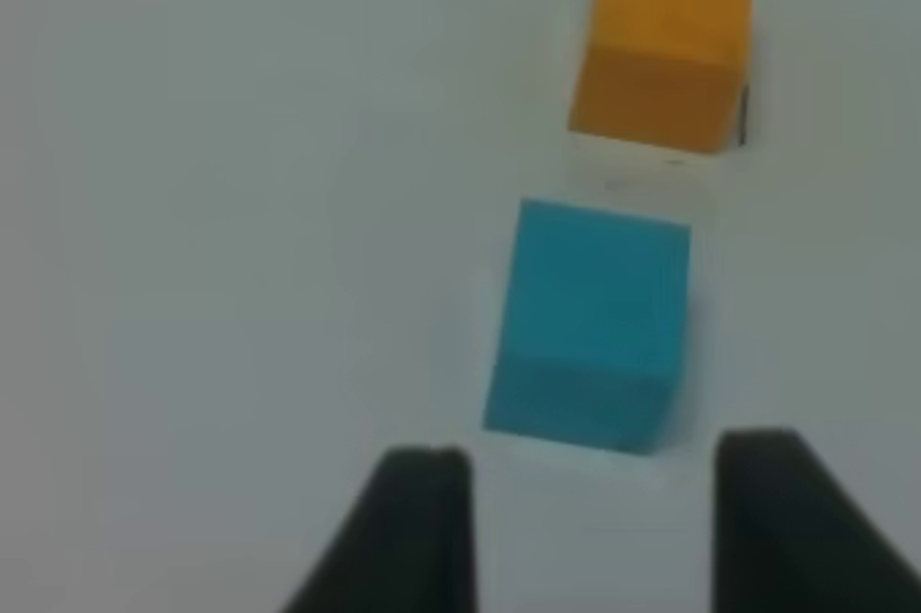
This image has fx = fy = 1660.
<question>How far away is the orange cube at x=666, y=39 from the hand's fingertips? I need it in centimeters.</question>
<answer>Around 29.4cm to the orange cube at x=666, y=39.</answer>
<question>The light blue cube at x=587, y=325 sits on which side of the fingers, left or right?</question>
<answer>Confirmed: right.</answer>
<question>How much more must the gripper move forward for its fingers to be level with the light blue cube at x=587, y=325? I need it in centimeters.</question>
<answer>Looks like 21.4cm.</answer>
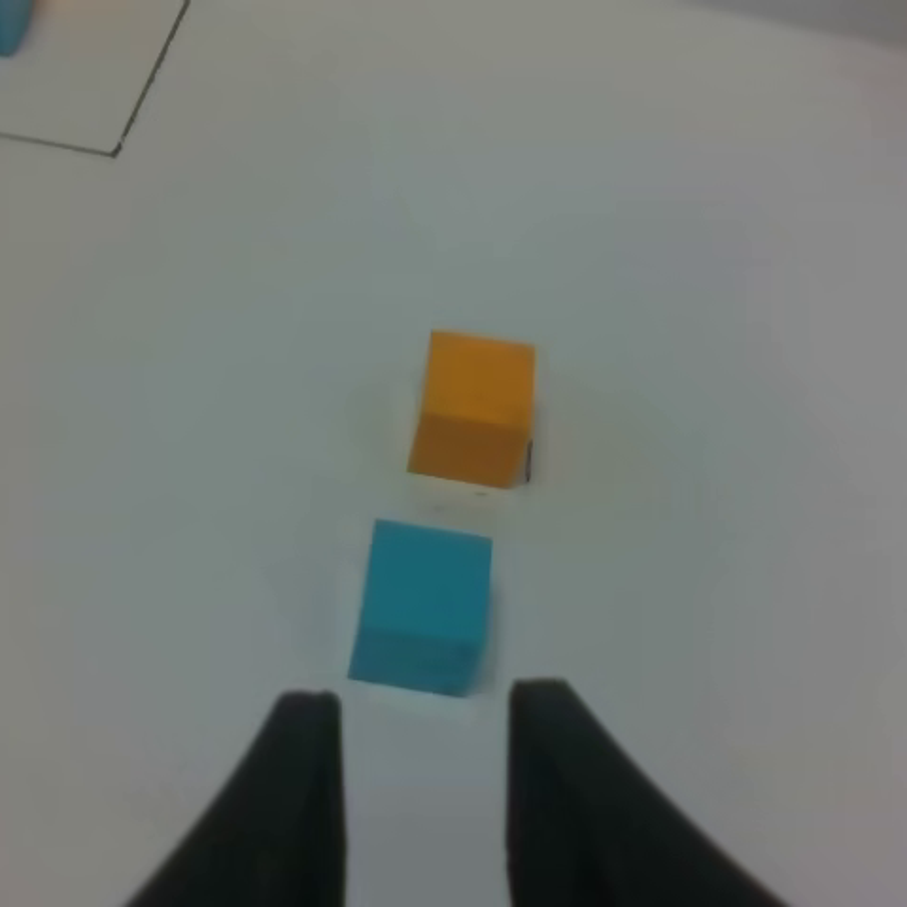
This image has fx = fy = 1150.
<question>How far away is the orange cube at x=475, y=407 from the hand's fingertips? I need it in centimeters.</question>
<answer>Around 29.5cm to the orange cube at x=475, y=407.</answer>
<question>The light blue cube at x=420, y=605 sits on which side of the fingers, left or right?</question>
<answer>Confirmed: right.</answer>
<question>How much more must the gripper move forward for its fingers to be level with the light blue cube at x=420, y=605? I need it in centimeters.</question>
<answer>Looks like 21.5cm.</answer>
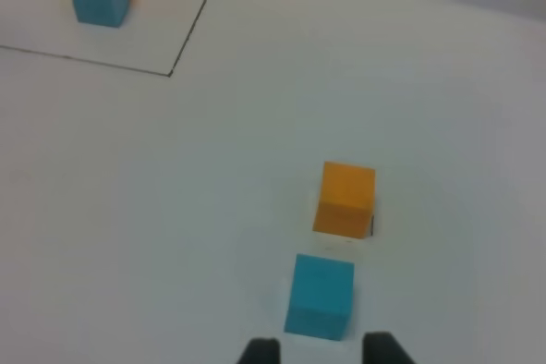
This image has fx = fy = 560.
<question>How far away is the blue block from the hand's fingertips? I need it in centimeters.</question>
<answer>Around 24.1cm to the blue block.</answer>
